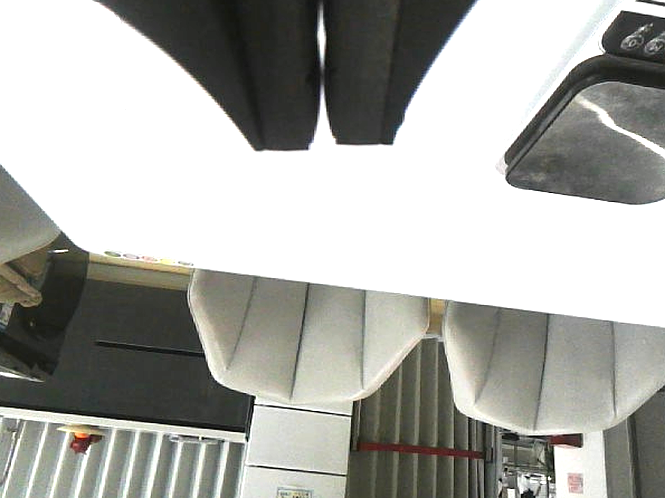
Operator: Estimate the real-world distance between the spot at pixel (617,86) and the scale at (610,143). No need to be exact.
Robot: Somewhere around 63 millimeters.
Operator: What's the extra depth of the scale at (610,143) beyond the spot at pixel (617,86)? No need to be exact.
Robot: by 53 millimeters
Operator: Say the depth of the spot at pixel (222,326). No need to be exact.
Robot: Around 1082 millimeters.
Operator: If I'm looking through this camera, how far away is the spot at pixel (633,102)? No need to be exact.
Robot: Depth: 353 millimeters.
